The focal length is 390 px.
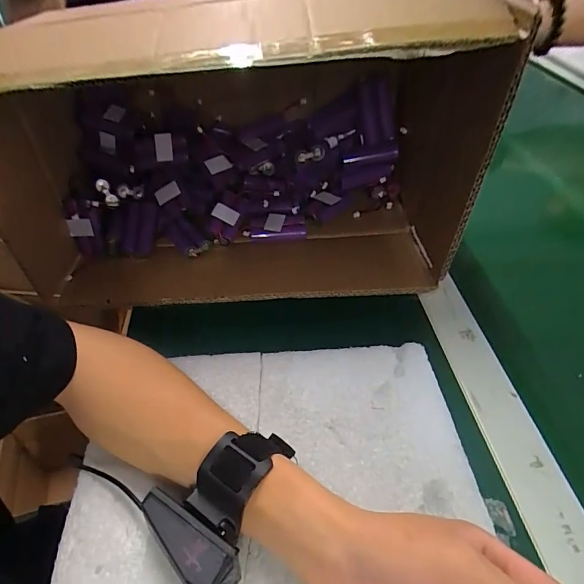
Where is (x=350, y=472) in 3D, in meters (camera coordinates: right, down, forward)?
(0.040, 0.130, 0.271)

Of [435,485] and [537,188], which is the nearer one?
[435,485]

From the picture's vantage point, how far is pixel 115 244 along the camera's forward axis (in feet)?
1.456

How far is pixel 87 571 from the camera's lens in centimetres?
20.8

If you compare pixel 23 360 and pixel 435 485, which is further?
pixel 435 485

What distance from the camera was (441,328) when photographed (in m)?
0.392

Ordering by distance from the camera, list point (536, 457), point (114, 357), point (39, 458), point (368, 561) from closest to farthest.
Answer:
point (368, 561), point (114, 357), point (536, 457), point (39, 458)

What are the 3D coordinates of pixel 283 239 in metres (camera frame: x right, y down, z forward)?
(-0.014, -0.057, 0.481)

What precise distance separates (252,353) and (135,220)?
9.25 inches

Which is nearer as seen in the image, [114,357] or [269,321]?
[114,357]

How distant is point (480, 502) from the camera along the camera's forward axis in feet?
0.854

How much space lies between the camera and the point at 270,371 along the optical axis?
33.5 centimetres

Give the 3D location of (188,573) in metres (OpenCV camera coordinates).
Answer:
(-0.055, 0.152, 0.185)

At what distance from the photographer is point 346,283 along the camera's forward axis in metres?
0.427

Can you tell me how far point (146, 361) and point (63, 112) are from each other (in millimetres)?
328

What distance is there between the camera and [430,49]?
286 millimetres

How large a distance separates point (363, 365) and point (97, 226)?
33.4 cm

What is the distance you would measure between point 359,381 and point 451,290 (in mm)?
153

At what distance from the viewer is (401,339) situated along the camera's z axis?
36.4 centimetres

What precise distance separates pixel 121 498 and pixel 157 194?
34.8 cm

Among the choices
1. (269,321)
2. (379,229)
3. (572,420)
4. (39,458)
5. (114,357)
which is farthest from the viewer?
(39,458)

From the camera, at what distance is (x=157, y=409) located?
243 mm

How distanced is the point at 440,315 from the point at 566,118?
0.645m
